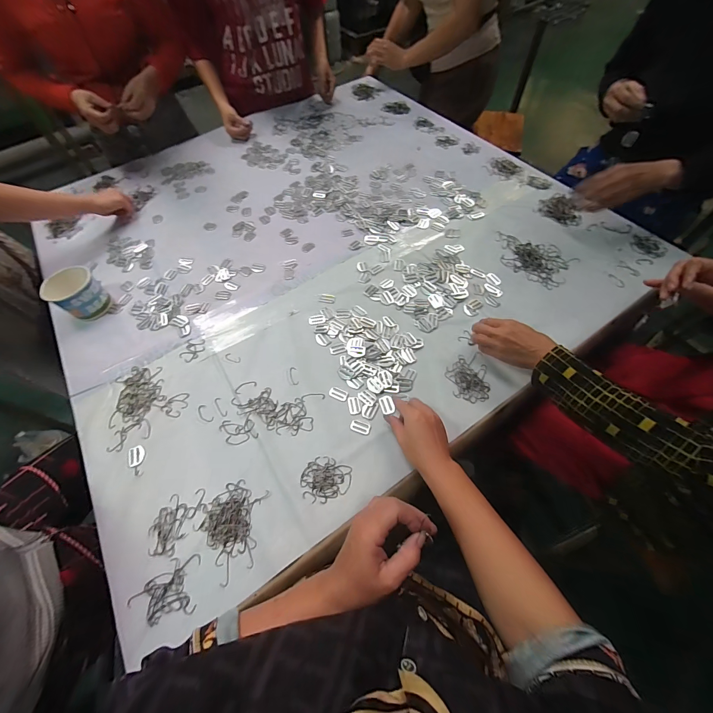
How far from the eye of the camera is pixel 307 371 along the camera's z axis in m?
0.595

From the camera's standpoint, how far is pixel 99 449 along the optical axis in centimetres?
54.2

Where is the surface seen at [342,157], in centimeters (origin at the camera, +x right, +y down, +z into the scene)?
(-4.2, -60.7, 96.8)

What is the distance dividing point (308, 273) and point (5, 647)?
0.739 meters

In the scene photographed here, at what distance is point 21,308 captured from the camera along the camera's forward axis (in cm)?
80.4

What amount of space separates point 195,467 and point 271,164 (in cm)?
89.6

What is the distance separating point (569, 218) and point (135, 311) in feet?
3.385

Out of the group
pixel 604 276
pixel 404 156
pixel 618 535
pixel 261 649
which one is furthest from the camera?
pixel 404 156

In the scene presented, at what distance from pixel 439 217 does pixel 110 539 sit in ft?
2.967

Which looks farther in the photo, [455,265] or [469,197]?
[469,197]

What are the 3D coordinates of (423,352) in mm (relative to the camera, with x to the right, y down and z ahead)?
(129, -7, 606)

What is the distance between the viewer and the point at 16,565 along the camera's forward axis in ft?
1.543

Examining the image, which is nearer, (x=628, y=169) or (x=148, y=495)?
(x=148, y=495)

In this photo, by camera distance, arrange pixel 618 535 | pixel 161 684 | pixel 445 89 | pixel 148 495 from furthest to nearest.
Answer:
pixel 445 89 > pixel 618 535 > pixel 148 495 > pixel 161 684

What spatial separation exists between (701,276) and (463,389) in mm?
377

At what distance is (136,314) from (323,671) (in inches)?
28.59

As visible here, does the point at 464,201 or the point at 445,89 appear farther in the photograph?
the point at 445,89

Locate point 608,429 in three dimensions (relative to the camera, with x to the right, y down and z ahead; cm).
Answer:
(33.9, 9.8, 42.5)

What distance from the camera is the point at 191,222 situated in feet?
2.784

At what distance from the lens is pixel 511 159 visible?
0.905 m

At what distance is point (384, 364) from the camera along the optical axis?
58.3 cm

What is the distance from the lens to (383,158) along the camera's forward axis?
3.147 feet

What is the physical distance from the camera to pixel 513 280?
682mm
